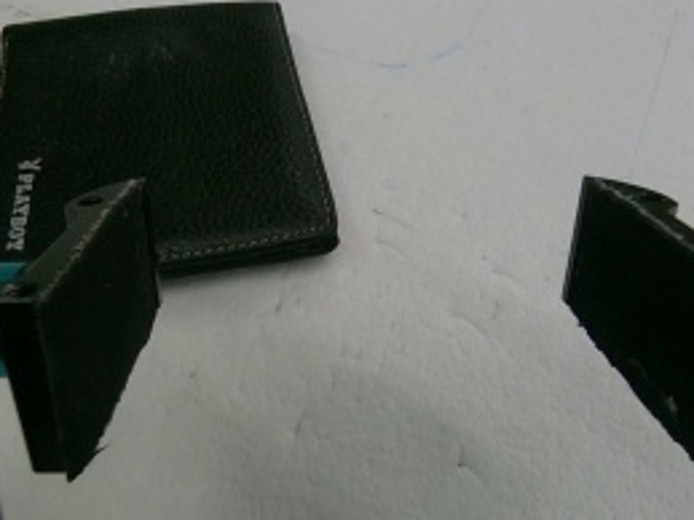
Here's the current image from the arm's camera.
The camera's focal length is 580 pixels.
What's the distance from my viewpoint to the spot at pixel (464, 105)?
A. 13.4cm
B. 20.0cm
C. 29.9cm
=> B
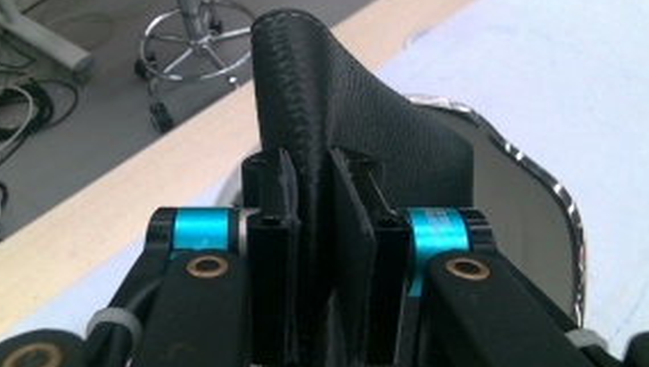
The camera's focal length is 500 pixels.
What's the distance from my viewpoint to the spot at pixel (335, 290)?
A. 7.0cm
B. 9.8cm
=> B
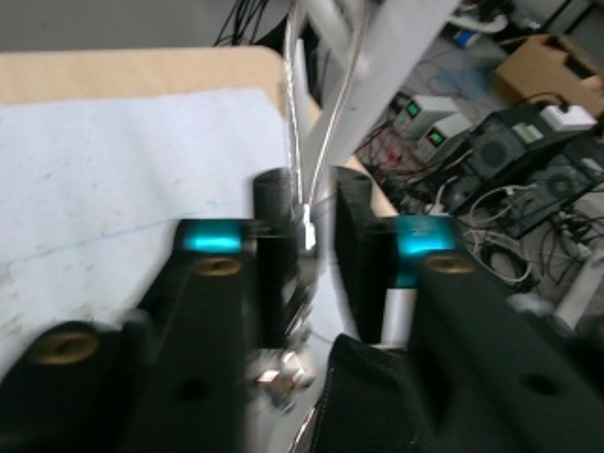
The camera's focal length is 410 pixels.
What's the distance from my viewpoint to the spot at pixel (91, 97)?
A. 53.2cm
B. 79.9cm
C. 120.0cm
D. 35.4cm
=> D
